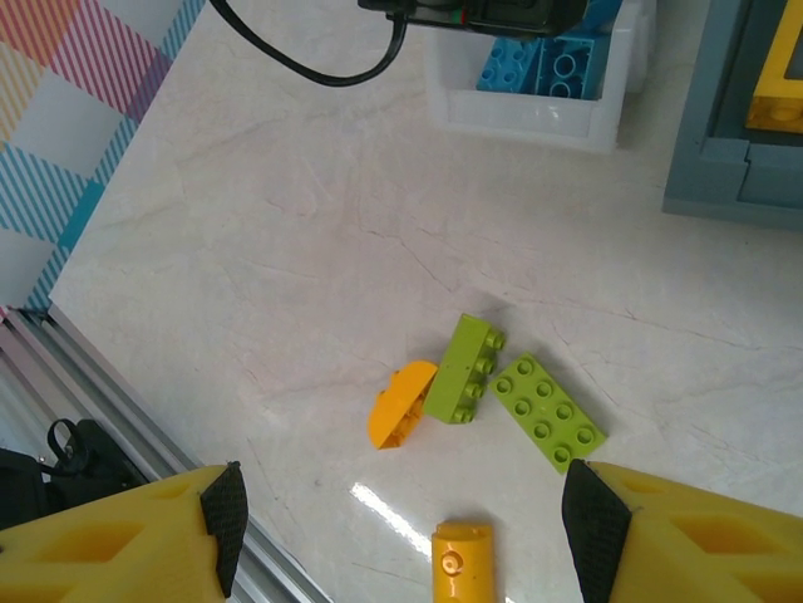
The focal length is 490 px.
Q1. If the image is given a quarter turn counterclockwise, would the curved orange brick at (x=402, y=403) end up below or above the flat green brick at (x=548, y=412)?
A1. below

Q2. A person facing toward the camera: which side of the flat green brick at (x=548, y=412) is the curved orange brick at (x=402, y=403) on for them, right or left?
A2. right

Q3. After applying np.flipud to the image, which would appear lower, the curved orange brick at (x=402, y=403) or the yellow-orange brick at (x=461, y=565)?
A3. the curved orange brick

